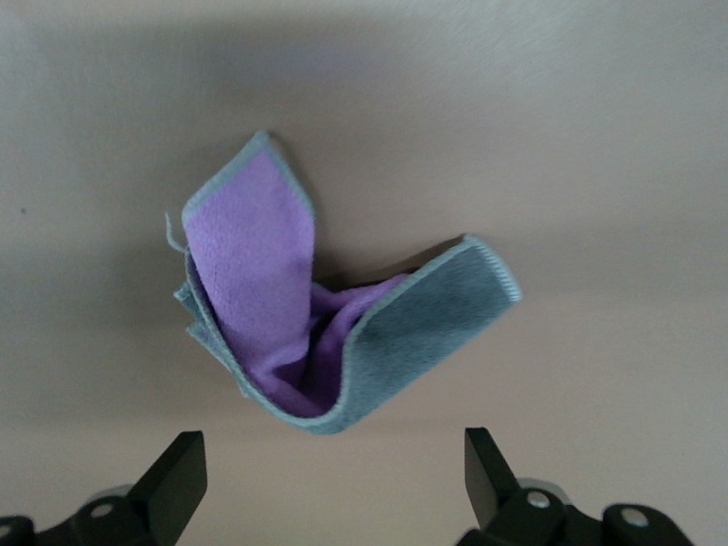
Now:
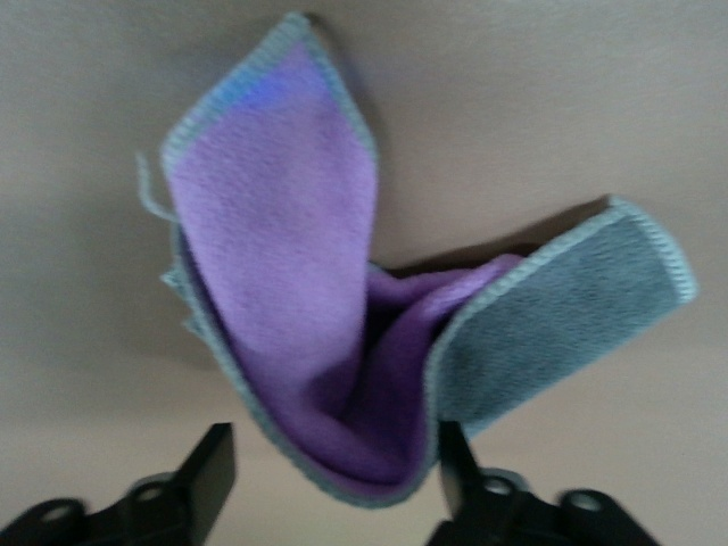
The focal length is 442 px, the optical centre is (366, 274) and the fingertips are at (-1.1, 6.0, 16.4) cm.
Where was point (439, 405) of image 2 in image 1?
[358, 374]
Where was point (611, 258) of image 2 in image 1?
[463, 273]
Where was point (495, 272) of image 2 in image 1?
[392, 284]
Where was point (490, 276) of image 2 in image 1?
[389, 287]
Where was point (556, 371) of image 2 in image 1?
[439, 350]
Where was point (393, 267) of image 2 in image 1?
[331, 285]
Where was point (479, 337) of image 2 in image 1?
[384, 327]
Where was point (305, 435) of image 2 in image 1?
[268, 392]
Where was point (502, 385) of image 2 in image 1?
[403, 361]
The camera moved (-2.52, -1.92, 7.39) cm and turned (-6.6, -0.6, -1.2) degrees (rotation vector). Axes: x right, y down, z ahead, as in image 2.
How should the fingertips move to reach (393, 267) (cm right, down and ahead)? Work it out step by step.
Match in image 1: (331, 285)
Lens distortion: small
Corrected for the turn = (331, 285) rotated by (6.6, 0.6, 1.2) degrees = (336, 233)
Disparity in x = 336 - 393 = -57 px
Pixels from centre = 336 - 366 = -30 px
Depth = (focal length * move right - pixels from centre * move ahead) / disparity = (442 * (-2.52) - (-30) * 7.39) / (-57) = (-1113.84 - (-221.7)) / (-57) = -892.14 / (-57) = 15.7 cm
Right of the camera = (x - centre x) * depth / focal length = (393 - 366) * 15.7 / 442 = 1.0 cm
Down from the camera = (y - centre y) * depth / focal length = (267 - 274) * 15.7 / 442 = -0.2 cm
Offset = (right, down, depth) - fingertips = (1.0, -0.2, 15.7) - (-1.1, 6.0, 16.4) = (2.1, -6.2, -0.7) cm
Between the fingers? no
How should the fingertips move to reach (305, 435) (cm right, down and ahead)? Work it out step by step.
Match in image 1: (268, 392)
Lens distortion: small
Corrected for the turn = (268, 392) rotated by (6.6, 0.6, 1.2) degrees = (273, 337)
Disparity in y = 337 - 435 = -98 px
Pixels from centre = 337 - 274 = 63 px
Depth = (focal length * move down - pixels from centre * move ahead) / disparity = (442 * (-1.92) - 63 * 7.39) / (-98) = (-848.64 - 465.57) / (-98) = -1314.21 / (-98) = 13.4 cm
Right of the camera = (x - centre x) * depth / focal length = (305 - 366) * 13.4 / 442 = -1.8 cm
Down from the camera = (y - centre y) * depth / focal length = (435 - 274) * 13.4 / 442 = 4.9 cm
Offset = (right, down, depth) - fingertips = (-1.8, 4.9, 13.4) - (-1.1, 6.0, 16.4) = (-0.7, -1.1, -3.0) cm
Between the fingers? maybe
